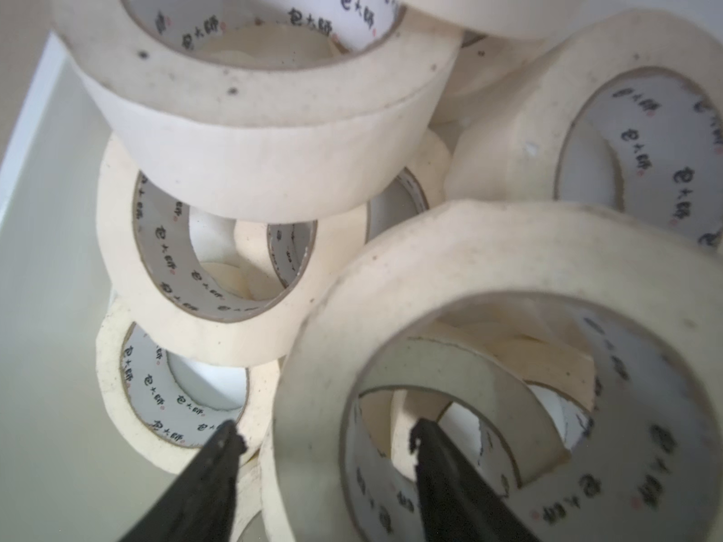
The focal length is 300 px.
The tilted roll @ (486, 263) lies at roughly 7.2 centimeters from the camera.
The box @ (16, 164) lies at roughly 10.6 centimeters from the camera.
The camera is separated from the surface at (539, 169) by 11.1 centimeters.
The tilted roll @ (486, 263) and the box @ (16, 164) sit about 17.2 centimeters from each other.
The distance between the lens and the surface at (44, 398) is 14.7 centimeters.
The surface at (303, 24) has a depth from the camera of 13.1 centimeters.
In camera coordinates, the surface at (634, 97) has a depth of 13.8 centimeters.
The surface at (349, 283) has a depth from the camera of 7.4 centimeters.
